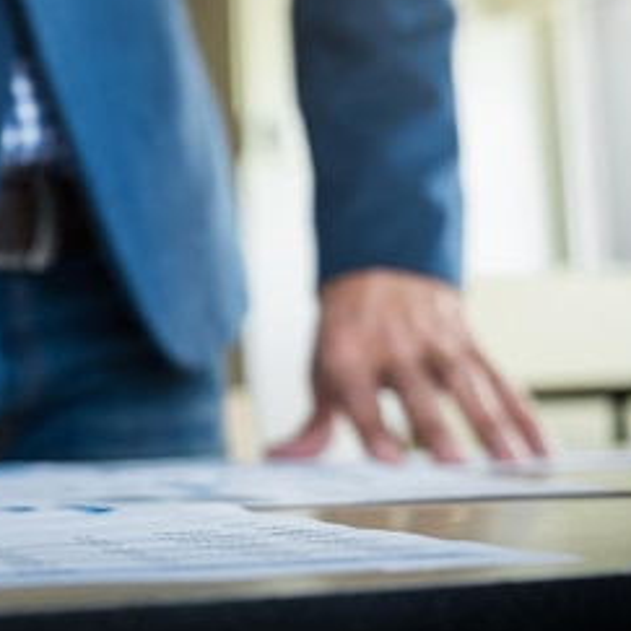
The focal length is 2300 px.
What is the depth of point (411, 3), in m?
1.32
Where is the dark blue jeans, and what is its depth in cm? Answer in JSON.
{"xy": [3, 388], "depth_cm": 117.8}
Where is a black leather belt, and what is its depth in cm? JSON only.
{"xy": [35, 224], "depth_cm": 119.7}
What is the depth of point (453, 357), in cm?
119.3
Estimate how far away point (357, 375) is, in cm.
122.3
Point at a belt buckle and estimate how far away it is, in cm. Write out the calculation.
Pixel: (37, 240)
Endpoints: (6, 271), (55, 193)
Apparent span = √((55 − 6)² + (271 − 193)²) = 92 px
Real span ≈ 4.8 cm
Distance = focal length × real span ÷ apparent span = 2300 × 4.8 ÷ 92 = 120.0 cm
